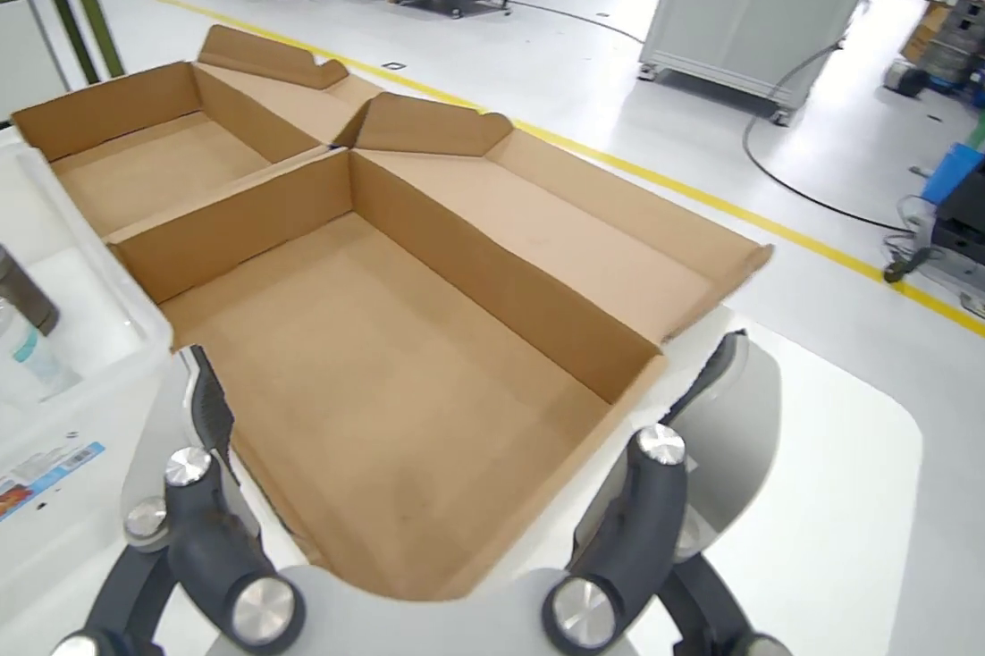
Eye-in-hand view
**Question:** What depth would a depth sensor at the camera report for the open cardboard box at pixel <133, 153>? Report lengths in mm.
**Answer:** 503

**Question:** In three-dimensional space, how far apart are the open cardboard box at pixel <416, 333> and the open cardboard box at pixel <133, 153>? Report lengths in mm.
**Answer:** 440

